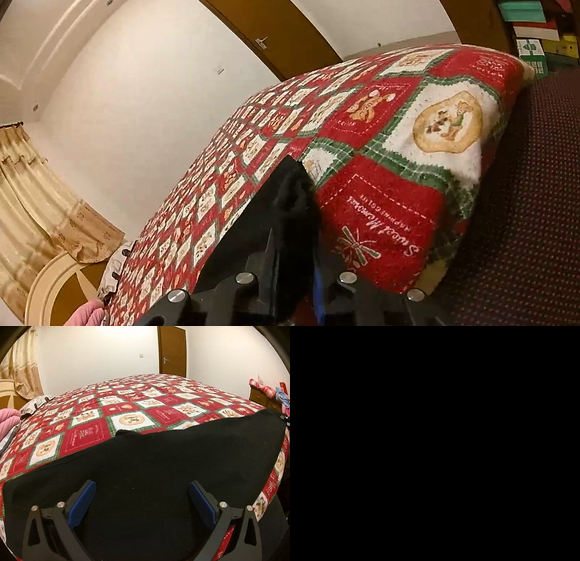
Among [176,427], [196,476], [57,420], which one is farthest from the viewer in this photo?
[57,420]

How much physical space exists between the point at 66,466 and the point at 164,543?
0.440 ft

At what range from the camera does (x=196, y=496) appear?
8.2 cm

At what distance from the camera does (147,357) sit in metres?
1.830

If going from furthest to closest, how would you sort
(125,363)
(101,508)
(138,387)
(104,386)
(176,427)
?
1. (125,363)
2. (104,386)
3. (138,387)
4. (176,427)
5. (101,508)

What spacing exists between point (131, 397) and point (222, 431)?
343 mm

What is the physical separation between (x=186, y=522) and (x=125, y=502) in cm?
5.9

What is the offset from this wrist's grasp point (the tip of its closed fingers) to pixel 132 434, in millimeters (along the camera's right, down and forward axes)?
(-12, -54, 10)

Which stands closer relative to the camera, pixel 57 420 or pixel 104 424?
pixel 104 424

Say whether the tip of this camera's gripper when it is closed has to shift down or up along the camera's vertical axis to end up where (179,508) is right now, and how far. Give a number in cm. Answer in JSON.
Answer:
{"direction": "down", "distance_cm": 2.0}

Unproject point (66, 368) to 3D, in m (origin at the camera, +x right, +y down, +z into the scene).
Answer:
(-1.383, -1.517, 1.273)

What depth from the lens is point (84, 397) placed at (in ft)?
1.476

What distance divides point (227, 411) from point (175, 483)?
0.970ft

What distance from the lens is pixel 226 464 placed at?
0.114 m

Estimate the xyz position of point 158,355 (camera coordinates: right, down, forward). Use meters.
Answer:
(0.400, -2.182, 1.870)

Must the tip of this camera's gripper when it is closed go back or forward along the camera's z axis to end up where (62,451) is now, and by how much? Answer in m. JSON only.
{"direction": "forward", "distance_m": 0.024}

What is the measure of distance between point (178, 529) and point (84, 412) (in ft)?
1.086

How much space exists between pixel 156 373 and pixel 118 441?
272.3 cm

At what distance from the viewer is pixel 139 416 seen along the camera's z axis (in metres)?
0.233

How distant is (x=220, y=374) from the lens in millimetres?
1477

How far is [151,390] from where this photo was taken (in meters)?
0.458

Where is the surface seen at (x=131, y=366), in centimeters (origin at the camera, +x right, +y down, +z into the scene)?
(-20.5, -174.9, 185.0)

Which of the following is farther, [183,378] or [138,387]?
[183,378]

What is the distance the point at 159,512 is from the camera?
0.282ft

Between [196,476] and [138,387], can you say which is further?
[138,387]

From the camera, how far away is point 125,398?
0.380 meters

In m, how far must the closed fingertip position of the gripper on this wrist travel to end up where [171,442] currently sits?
0.058
